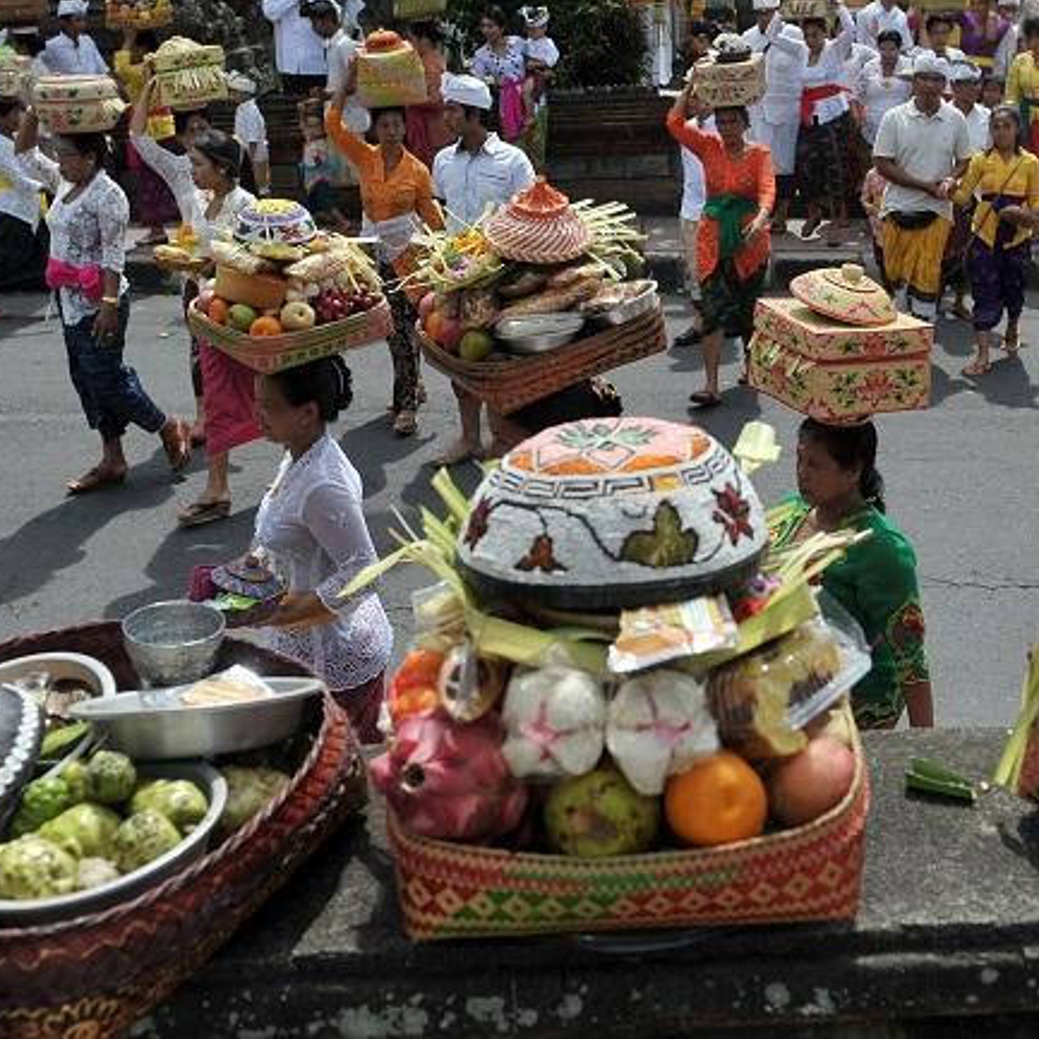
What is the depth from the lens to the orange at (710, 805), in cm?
195.7
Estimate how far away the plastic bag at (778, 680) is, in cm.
203.1
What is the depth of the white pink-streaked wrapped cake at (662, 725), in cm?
193.8
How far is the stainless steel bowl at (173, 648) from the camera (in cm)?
252.5
